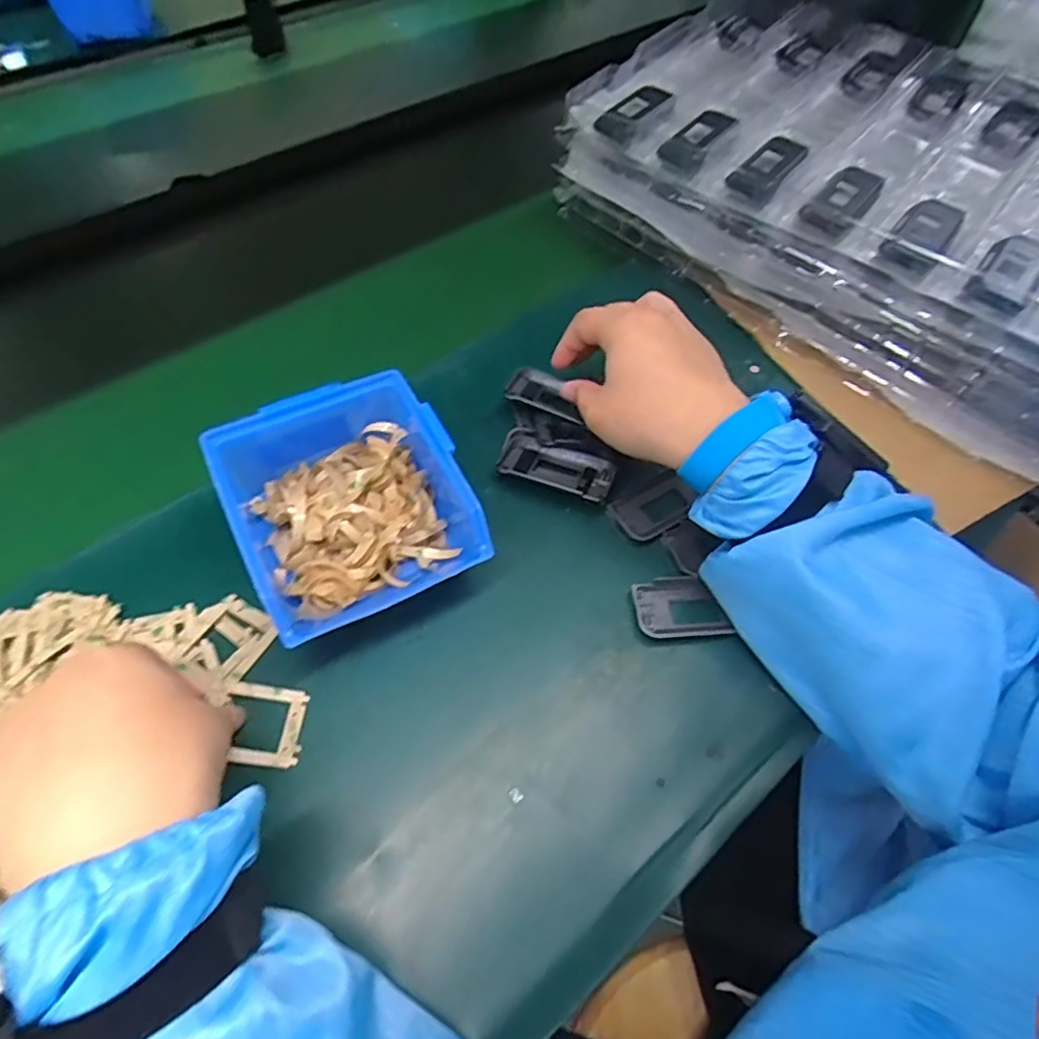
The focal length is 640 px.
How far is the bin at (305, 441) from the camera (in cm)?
37.6
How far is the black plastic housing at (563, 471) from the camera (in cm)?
42.9
